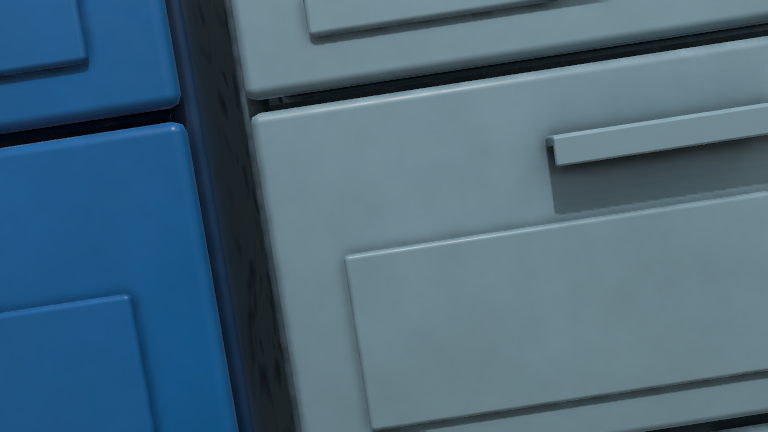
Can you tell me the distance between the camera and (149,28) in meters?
0.384

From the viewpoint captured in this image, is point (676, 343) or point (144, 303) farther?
point (676, 343)

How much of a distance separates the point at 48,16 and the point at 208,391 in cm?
22.6

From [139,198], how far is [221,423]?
0.137 metres

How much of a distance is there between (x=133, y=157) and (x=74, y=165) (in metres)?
0.033

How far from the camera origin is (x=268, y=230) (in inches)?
16.62

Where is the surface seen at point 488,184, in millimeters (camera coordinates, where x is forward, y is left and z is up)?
(418, -63, 19)

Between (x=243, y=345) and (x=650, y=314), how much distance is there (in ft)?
0.817

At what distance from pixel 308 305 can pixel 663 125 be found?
23.2 cm

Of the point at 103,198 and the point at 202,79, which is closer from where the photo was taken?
the point at 103,198

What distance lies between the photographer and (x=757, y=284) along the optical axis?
1.376ft

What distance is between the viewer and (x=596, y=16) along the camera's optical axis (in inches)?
16.21

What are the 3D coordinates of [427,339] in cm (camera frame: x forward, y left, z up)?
(41.9, -2.6, -7.4)

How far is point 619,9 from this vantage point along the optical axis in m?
0.412

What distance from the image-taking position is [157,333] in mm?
396

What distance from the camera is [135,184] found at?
0.390 meters

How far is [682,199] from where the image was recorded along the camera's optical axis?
420mm

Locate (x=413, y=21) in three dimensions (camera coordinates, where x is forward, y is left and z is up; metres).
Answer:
(0.408, -0.017, 0.114)

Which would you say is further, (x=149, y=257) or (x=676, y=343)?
(x=676, y=343)

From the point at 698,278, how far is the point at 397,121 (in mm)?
204

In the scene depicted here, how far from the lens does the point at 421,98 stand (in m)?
0.414
